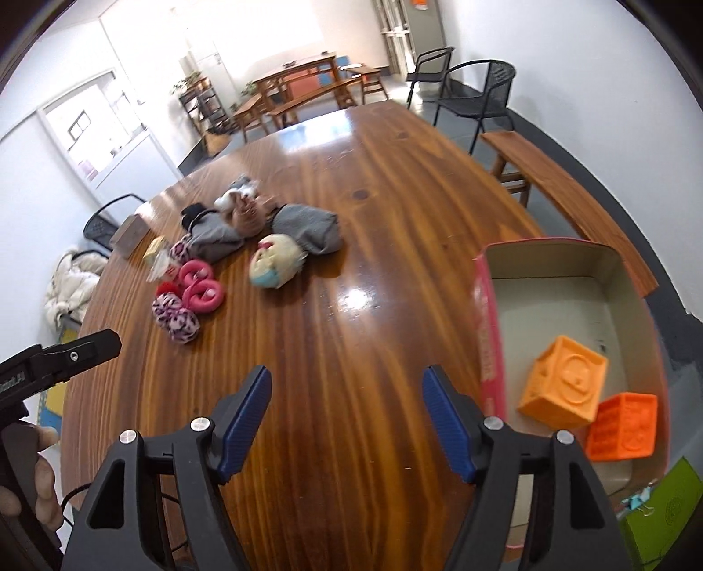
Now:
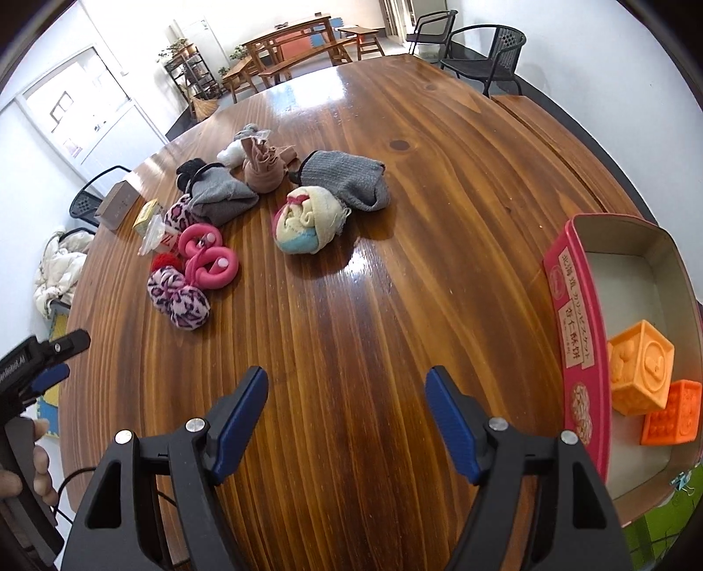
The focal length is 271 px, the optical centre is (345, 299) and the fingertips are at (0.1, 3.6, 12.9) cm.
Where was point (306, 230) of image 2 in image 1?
[270, 270]
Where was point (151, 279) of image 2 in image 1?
[155, 301]
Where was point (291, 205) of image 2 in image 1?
[262, 250]
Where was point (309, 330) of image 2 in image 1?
[269, 347]
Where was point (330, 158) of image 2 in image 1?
[294, 211]
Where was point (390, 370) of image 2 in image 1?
[324, 381]
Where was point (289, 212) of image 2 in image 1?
[260, 255]
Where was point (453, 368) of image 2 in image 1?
[374, 383]
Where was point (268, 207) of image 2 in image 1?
[251, 249]
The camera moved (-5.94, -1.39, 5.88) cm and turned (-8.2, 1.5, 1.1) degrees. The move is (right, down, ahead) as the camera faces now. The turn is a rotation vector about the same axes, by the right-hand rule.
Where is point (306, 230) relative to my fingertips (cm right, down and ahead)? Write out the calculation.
In image 1: (270, 270)
Lens distortion: small
Corrected for the turn = (270, 270) rotated by (8.2, -1.5, -1.1) degrees = (259, 231)
Shift in x = 259 - 306 = -47 px
Pixels from centre = 259 - 345 = -86 px
Depth = (focal length · move right - pixels from centre · move ahead) / shift = (271 · (-5.94) - (-86) · 5.88) / (-47) = (-1609.74 - (-505.68)) / (-47) = -1104.06 / (-47) = 23.5 cm
Right of the camera = (x - centre x) · depth / focal length = (306 - 345) · 23.5 / 271 = -3.4 cm
Down from the camera = (y - centre y) · depth / focal length = (230 - 299) · 23.5 / 271 = -6.0 cm
From the fingertips = (right, down, depth) - fingertips = (-3.4, -6.0, 23.5) - (0.1, 3.6, 12.9) = (-3.5, -9.6, 10.6) cm
Between the fingers? no
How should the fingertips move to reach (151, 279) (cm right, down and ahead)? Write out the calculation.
In image 1: (155, 301)
Lens distortion: too large to triangulate
Depth by eye ≈ 23.9 cm
Right of the camera ≈ -21.1 cm
Down from the camera ≈ -2.2 cm
From the fingertips = (right, down, depth) - fingertips = (-21.1, -2.2, 23.9) - (0.1, 3.6, 12.9) = (-21.2, -5.8, 11.0) cm
Between the fingers? no
